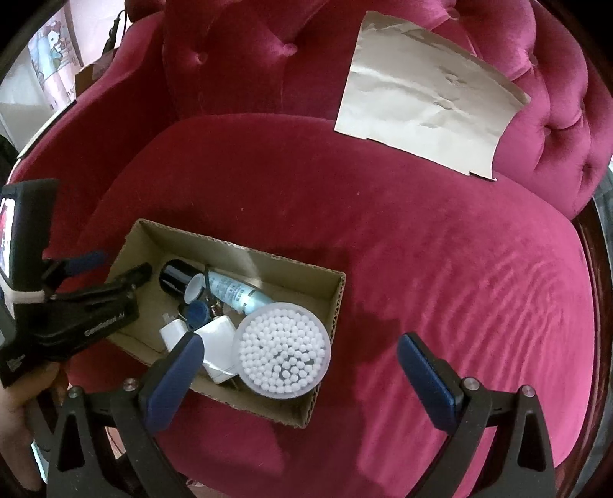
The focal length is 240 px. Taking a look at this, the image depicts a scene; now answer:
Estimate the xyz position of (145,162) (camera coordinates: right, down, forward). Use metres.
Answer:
(-0.289, -0.188, 0.332)

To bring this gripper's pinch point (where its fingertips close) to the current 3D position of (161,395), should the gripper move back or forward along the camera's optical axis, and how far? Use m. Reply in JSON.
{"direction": "back", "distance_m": 0.065}

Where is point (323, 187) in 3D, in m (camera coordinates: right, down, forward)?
(0.027, -0.101, 0.292)

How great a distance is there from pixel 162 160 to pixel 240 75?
21.7cm

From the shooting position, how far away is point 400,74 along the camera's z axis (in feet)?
0.845

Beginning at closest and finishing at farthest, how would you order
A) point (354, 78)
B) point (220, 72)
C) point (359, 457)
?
point (359, 457)
point (354, 78)
point (220, 72)

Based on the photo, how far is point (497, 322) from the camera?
215 millimetres

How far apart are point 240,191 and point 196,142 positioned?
0.559ft

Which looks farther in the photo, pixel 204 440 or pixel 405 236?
pixel 405 236

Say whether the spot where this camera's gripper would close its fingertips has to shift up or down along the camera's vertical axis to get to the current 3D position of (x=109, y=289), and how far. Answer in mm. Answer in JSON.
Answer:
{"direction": "up", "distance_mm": 20}

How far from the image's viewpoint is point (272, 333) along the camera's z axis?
5.58 inches

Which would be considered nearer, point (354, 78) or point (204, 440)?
point (204, 440)

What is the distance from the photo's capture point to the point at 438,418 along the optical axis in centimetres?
6.6

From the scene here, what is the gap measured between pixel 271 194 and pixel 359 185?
0.116 meters

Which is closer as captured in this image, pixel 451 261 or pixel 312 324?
pixel 312 324

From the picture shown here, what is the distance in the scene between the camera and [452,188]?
0.964ft

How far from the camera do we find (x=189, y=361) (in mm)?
91

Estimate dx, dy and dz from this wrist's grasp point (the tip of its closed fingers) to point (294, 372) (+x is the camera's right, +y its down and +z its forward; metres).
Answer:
(-0.006, 0.030, 0.006)

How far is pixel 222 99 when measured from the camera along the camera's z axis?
37.3 cm

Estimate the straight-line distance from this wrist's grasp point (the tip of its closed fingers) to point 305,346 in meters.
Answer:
0.017

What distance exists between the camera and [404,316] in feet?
0.740

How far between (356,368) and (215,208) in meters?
0.247

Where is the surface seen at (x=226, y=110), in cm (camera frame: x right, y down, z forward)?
(-15.9, -32.2, 39.5)

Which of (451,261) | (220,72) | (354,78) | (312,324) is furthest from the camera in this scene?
(220,72)

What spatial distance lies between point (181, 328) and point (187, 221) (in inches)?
5.67

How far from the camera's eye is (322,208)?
0.277m

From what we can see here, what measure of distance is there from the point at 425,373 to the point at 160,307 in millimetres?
252
